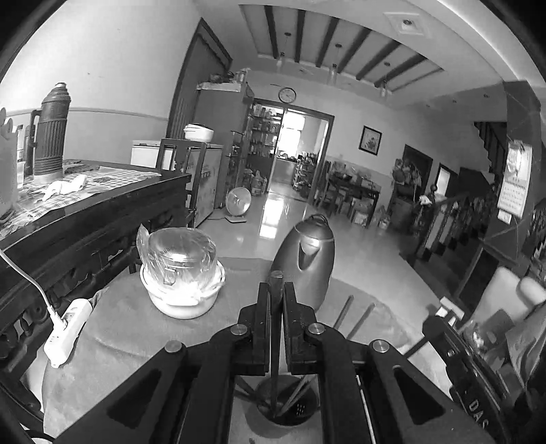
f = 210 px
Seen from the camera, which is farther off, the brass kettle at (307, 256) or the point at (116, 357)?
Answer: the brass kettle at (307, 256)
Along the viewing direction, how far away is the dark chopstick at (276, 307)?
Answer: 4in
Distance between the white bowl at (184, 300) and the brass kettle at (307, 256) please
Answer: 10in
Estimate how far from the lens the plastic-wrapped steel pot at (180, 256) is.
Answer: 13in
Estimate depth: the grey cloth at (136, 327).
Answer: 12in
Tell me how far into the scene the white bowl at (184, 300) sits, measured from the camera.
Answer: 13in
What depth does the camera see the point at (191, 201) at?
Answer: 55in
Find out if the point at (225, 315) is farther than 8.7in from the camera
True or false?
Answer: true
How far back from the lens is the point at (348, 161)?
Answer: 160in
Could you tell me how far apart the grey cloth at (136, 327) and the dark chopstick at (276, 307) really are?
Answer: 14in
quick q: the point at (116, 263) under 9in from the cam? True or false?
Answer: false
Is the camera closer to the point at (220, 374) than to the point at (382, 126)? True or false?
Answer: true
